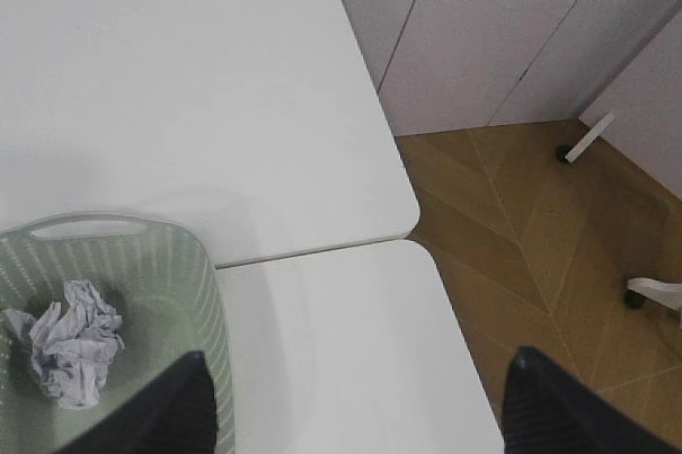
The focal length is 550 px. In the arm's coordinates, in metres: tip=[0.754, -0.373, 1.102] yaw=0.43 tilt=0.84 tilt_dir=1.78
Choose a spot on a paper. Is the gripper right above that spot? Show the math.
Paper: pixel (73, 346)
Spot straight below the gripper: (249, 446)
Error right in the picture ≈ -0.118 m
Error up in the picture ≈ 0.060 m
Picture right, in the arm's axes = (cos(yaw), sin(yaw)) = (cos(0.43), sin(0.43)) = (0.909, 0.417)
Picture up, in the arm's axes = (-sin(yaw), cos(yaw)) = (-0.417, 0.909)
Move = error right × picture right + error up × picture up = -0.118 × (0.909, 0.417) + 0.060 × (-0.417, 0.909) = (-0.132, 0.005) m
New position = tip + move = (0.754, -0.373) + (-0.132, 0.005) = (0.622, -0.368) m
Distance to move = √((-0.132)² + 0.005²) = 0.132 m
Lined up (within 0.02 m)? 0.132 ≥ 0.02, so no
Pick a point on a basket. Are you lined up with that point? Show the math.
Basket: pixel (149, 267)
Spot straight below the gripper: (249, 446)
Error right in the picture ≈ -0.082 m
Error up in the picture ≈ 0.123 m
Picture right, in the arm's axes = (cos(yaw), sin(yaw)) = (cos(0.43), sin(0.43)) = (0.909, 0.417)
Picture up, in the arm's axes = (-sin(yaw), cos(yaw)) = (-0.417, 0.909)
Move = error right × picture right + error up × picture up = -0.082 × (0.909, 0.417) + 0.123 × (-0.417, 0.909) = (-0.126, 0.078) m
New position = tip + move = (0.754, -0.373) + (-0.126, 0.078) = (0.628, -0.295) m
Distance to move = √((-0.126)² + 0.078²) = 0.148 m
Lined up (within 0.02 m)? 0.148 ≥ 0.02, so no
